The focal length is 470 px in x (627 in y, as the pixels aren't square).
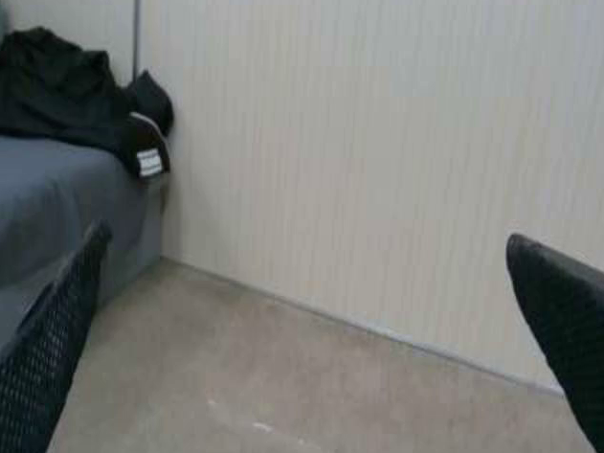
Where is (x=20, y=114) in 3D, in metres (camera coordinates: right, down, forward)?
(-0.667, -0.198, 1.080)

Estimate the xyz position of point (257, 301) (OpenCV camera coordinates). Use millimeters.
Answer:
(-123, 153, 1253)

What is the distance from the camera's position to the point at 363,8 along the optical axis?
110.1 centimetres

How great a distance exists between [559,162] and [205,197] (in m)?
0.857

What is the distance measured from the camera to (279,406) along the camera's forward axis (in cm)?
91.0

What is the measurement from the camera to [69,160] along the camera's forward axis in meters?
0.949

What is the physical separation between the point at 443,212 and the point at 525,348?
30.3 cm

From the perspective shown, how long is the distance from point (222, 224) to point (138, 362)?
1.371 ft

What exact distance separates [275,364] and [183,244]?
460 millimetres

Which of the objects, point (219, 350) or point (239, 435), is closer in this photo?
point (239, 435)

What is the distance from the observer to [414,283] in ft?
3.807

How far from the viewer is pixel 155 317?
1105 millimetres

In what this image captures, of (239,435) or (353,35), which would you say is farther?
(353,35)

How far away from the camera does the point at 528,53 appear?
1.022 meters

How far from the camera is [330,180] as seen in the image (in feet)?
3.883

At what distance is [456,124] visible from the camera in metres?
1.083

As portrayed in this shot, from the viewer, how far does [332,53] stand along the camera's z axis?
3.723 ft

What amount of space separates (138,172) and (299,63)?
1.426 ft

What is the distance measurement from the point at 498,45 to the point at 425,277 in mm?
416

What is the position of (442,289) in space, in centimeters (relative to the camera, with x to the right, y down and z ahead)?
(33.5, 11.6, 114.2)
